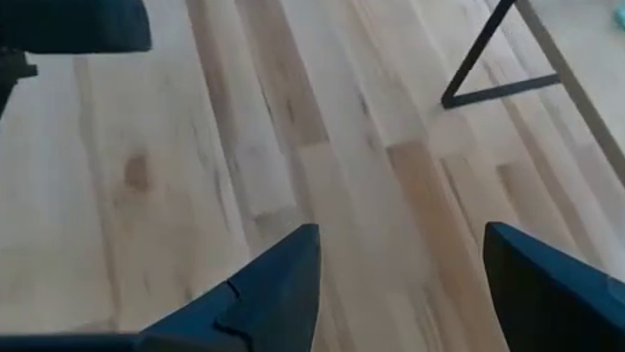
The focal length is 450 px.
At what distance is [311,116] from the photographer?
0.391m

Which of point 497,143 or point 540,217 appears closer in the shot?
point 540,217

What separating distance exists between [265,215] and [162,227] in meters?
0.074

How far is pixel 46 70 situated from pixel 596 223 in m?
0.488

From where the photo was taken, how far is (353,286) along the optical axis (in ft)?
1.100

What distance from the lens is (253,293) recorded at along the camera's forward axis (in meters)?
0.072

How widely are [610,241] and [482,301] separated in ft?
0.465

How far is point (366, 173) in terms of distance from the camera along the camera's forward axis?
374 mm

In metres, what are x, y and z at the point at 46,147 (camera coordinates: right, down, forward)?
(-0.198, -0.021, 0.358)

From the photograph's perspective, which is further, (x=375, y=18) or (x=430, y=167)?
(x=375, y=18)

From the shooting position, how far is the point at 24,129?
14.27 inches

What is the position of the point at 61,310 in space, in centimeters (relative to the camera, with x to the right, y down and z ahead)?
(-16.2, 8.7, 31.3)

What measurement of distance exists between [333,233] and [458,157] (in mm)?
135

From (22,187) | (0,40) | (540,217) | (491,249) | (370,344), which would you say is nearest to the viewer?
(491,249)

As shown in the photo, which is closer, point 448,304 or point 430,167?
point 448,304

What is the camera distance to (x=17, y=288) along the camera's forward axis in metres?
0.317

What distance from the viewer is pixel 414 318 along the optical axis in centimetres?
33.0

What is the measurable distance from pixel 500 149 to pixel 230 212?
24.6 cm

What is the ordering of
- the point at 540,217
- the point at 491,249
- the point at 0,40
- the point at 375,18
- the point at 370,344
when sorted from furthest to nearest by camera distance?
the point at 375,18
the point at 540,217
the point at 370,344
the point at 0,40
the point at 491,249

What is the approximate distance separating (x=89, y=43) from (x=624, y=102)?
28.2cm

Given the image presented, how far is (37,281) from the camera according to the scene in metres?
0.319

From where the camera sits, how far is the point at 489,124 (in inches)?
15.98

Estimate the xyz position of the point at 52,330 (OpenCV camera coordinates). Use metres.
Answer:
(-0.165, 0.099, 0.308)
